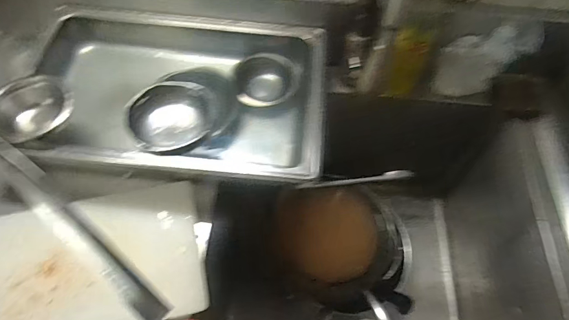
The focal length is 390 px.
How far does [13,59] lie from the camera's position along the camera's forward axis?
88.6 cm

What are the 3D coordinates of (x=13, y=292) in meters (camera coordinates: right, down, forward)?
(-0.416, 0.204, 0.597)

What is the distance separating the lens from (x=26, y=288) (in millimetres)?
601

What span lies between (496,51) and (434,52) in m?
0.122

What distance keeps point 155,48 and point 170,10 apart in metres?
0.088

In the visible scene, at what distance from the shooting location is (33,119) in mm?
678

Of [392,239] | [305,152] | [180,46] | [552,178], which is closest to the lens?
[305,152]

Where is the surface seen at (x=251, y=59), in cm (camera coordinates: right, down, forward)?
(-6.8, -20.5, 78.8)

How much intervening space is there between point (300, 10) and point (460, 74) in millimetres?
379

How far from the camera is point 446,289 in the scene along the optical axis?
1.054 m

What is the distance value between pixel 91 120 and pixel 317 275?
0.609 meters

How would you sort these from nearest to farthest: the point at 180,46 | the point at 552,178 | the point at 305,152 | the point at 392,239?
the point at 305,152 → the point at 552,178 → the point at 180,46 → the point at 392,239

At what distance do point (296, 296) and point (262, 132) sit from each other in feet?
1.311

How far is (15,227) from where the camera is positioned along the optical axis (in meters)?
0.633

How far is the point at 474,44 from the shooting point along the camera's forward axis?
0.762 m

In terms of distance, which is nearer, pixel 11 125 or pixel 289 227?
pixel 11 125

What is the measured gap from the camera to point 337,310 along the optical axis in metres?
0.879

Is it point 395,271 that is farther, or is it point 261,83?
point 395,271

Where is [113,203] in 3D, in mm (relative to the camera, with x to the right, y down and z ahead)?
(-330, 84, 750)

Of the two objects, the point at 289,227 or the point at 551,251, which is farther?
the point at 289,227

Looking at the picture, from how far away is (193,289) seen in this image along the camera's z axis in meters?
0.613

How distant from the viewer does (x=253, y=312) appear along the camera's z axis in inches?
35.78

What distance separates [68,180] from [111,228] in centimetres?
11.3
